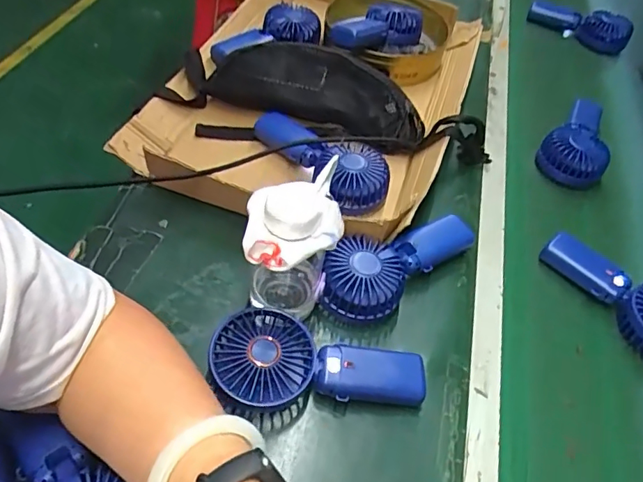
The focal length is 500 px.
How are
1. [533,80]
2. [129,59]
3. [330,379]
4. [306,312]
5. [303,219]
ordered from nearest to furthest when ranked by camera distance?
[303,219] → [330,379] → [306,312] → [533,80] → [129,59]

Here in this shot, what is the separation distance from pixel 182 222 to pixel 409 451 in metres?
0.319

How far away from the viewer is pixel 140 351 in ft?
1.120

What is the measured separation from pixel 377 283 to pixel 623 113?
0.571 meters

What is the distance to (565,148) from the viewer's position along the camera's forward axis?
0.651 meters

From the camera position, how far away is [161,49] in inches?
67.31

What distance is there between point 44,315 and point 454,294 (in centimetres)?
37.8

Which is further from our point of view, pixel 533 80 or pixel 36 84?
pixel 36 84

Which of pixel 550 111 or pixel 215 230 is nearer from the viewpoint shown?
pixel 215 230

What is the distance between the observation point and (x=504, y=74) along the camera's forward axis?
30.05 inches

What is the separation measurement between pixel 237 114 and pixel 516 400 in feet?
1.635

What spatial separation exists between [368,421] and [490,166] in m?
0.384

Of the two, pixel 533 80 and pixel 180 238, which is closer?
pixel 180 238

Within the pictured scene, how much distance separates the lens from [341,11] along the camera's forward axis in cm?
82.9

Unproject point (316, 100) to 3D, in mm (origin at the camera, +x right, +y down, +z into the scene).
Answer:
(-6, -173, 615)

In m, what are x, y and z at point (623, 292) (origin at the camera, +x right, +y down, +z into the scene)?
(0.325, 0.056, 0.536)

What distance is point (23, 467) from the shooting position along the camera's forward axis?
360 mm

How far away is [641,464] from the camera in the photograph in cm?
51.3

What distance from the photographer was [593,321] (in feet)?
1.822

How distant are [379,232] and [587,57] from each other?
67.5 centimetres

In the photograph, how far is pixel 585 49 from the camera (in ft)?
2.995

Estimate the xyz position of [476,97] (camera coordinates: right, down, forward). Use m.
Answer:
(0.236, -0.220, 0.762)

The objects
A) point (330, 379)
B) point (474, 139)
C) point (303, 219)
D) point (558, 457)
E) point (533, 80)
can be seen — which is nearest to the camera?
point (303, 219)
